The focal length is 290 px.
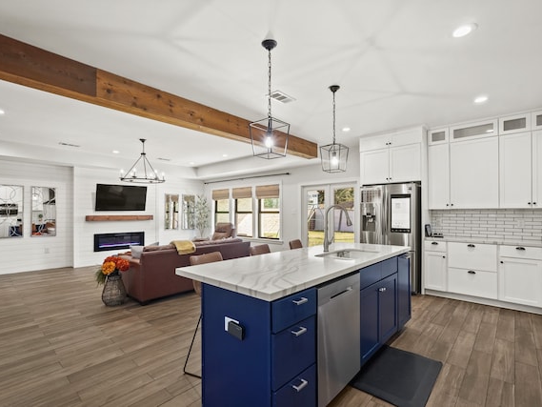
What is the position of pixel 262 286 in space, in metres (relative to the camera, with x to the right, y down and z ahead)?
(-0.05, 0.46, 1.59)

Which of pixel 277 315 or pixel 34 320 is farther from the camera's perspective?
pixel 34 320

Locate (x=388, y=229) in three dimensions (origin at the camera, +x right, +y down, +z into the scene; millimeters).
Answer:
(1926, 424, 4755)

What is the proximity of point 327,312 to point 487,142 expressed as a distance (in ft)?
13.0

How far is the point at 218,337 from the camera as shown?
1.79m

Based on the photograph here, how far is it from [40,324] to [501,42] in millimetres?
5529

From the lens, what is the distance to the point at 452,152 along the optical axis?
177 inches

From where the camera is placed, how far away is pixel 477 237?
4.51m

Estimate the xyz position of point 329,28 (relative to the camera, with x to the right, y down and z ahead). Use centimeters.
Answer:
(44, -134, 221)

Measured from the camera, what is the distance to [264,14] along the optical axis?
81.3 inches

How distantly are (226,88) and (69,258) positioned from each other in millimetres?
6371

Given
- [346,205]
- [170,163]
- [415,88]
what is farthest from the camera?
[170,163]

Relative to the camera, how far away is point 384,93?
3.43 m

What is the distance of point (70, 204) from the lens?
704cm

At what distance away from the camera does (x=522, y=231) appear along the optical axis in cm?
419

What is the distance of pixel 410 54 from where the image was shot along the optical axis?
258 centimetres

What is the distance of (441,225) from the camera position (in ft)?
15.9

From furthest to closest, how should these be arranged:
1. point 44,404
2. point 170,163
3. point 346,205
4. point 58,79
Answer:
point 170,163 → point 346,205 → point 58,79 → point 44,404

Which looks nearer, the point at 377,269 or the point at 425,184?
the point at 377,269

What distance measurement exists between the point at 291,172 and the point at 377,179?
9.11 feet

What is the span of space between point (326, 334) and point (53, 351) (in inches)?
107

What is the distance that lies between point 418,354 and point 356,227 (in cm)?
343

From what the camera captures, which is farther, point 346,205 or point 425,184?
point 346,205
